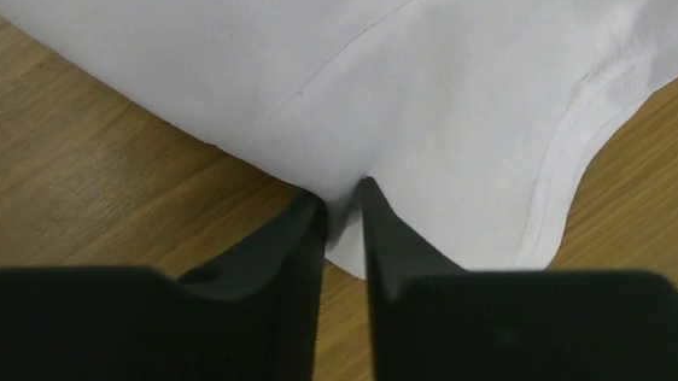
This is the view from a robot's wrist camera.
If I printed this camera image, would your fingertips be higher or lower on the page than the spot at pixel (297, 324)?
higher
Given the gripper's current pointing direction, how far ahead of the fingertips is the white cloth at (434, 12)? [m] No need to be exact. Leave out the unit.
0.03
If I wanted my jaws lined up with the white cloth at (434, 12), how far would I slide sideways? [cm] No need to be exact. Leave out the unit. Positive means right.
+3
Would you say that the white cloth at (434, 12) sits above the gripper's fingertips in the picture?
yes
